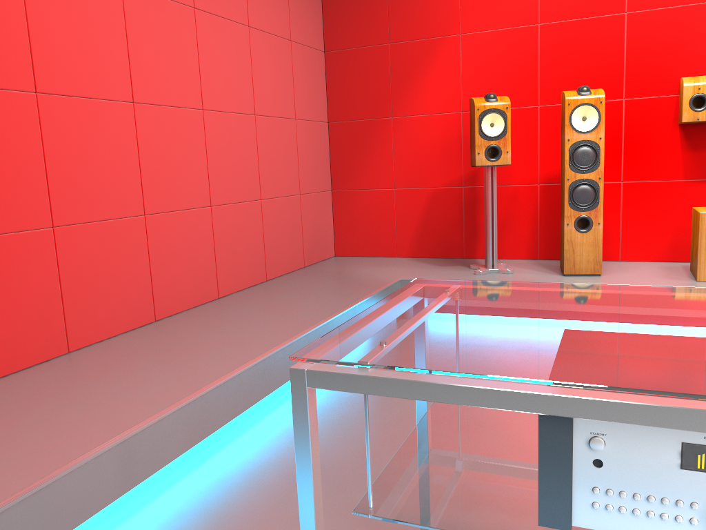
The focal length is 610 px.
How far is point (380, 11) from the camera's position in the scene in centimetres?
423

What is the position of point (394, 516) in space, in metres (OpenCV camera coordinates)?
(0.05, 0.33, 0.79)

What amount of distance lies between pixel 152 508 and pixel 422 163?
3.10 meters

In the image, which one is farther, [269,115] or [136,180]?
[269,115]

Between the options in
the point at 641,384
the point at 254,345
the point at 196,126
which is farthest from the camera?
the point at 196,126

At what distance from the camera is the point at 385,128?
4.35 m

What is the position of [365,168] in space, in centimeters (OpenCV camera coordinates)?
(9, -71, 446)

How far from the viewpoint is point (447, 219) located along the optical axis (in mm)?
4282

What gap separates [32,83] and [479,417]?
2047 mm

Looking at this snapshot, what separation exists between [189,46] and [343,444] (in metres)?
2.11

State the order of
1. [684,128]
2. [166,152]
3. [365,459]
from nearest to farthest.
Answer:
[365,459]
[166,152]
[684,128]

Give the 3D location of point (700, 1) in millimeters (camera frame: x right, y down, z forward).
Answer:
(1980, -1500, 3487)

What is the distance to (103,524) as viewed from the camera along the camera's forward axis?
5.46ft

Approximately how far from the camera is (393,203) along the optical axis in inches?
174

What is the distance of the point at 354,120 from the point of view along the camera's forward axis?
4.44m

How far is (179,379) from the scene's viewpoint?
80.7 inches

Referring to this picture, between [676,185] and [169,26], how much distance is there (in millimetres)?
2998

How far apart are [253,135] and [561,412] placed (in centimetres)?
318

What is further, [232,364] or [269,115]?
[269,115]

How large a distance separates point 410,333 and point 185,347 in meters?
1.74

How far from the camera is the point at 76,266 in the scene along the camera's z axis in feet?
8.03

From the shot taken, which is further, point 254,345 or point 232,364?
point 254,345

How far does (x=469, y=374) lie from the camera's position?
704 mm
